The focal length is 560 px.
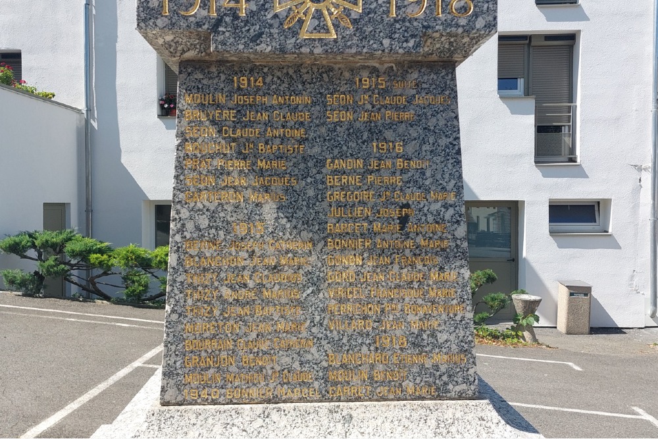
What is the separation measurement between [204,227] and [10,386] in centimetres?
376

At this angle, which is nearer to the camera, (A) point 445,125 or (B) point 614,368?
(A) point 445,125

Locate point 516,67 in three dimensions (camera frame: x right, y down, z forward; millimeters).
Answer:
(3874, -3135, 11648)

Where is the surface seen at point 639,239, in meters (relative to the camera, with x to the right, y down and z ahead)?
(6.11, 0.39, 11.12)

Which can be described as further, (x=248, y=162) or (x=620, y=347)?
(x=620, y=347)

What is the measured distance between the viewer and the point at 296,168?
337 cm

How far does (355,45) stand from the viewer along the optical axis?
315 centimetres

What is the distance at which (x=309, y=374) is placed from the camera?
3.31 metres

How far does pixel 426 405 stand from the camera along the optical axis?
327 cm

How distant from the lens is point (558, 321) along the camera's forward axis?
442 inches

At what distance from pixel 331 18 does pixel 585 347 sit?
8.69 m

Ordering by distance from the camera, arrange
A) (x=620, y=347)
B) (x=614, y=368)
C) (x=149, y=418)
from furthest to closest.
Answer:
(x=620, y=347)
(x=614, y=368)
(x=149, y=418)

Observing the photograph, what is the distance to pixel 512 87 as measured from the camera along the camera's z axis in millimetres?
11766

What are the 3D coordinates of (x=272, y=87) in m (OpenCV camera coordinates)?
(-0.34, -0.78, 3.36)

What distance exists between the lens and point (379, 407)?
3238 mm

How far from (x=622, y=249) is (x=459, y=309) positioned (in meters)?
9.24

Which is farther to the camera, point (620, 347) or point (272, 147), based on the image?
point (620, 347)

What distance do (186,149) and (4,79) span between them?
30.4 feet

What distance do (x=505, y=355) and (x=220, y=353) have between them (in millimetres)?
6523

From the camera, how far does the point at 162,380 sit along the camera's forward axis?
3.23m

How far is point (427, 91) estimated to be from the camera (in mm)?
3387

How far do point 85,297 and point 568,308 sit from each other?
9.07 meters

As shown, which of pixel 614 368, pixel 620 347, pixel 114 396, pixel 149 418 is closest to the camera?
pixel 149 418
